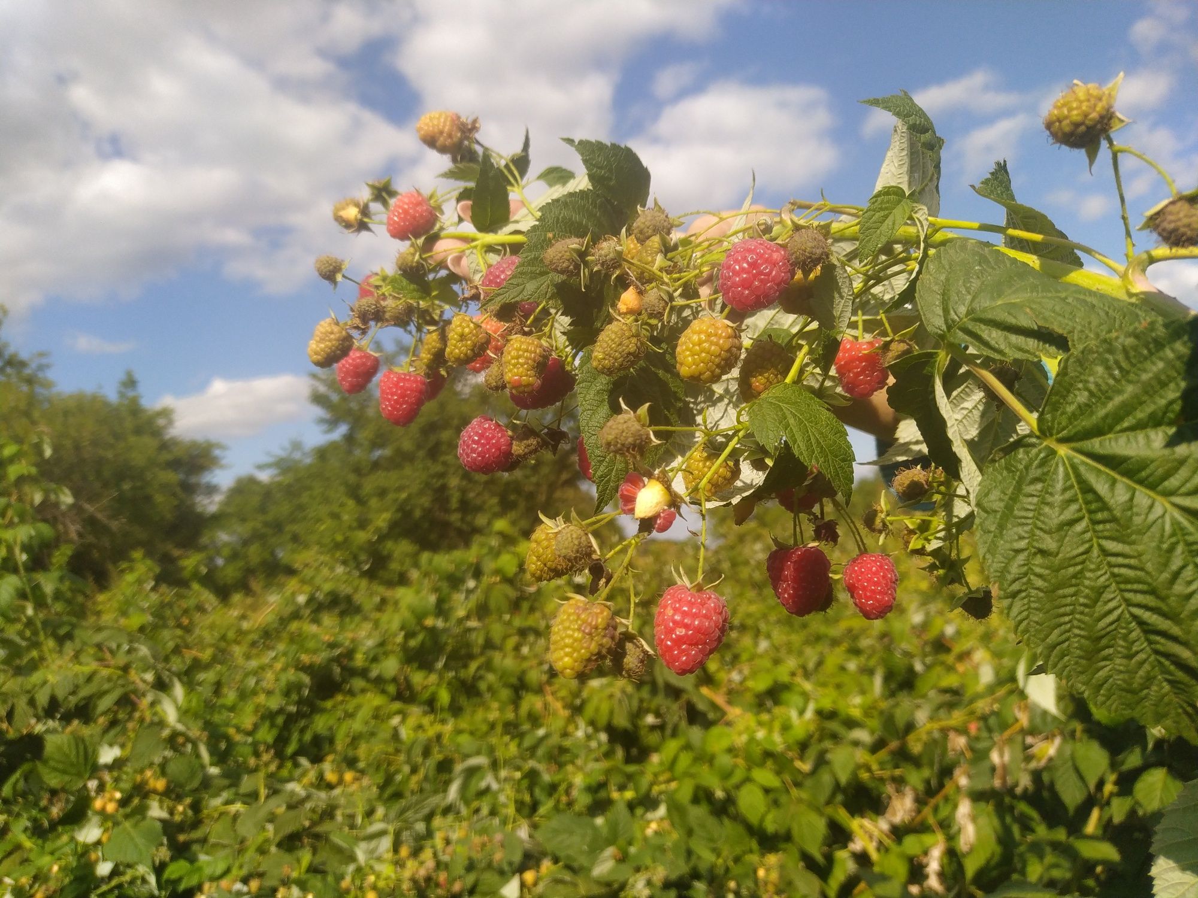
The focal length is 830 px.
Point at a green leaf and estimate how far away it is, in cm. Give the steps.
Position in the image: (1011, 304)
Opposite edges: (917, 287), (1147, 318)
Apparent span = √((1147 − 917)² + (318 − 287)²) = 232 px
Physical span ≈ 5.7 cm
Depth = focal length × physical span / apparent span = 830 × 5.7 / 232 = 20.4 cm
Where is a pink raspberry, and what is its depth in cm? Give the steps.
Position in the image: (753, 274)
Opposite edges: (727, 304), (778, 245)
Apparent span = √((778 − 727)² + (304 − 245)²) = 78 px
Physical span ≈ 2.2 cm
Depth = focal length × physical span / apparent span = 830 × 2.2 / 78 = 23.4 cm
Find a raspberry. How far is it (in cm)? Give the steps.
Position in the image: (689, 627)
Opposite edges: (675, 673), (698, 591)
Apparent span = √((698 − 675)² + (673 − 591)²) = 85 px
Physical span ≈ 2.6 cm
Depth = focal length × physical span / apparent span = 830 × 2.6 / 85 = 25.4 cm
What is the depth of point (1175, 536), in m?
0.18
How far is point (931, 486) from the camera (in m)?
0.28
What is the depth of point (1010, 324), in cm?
20.1
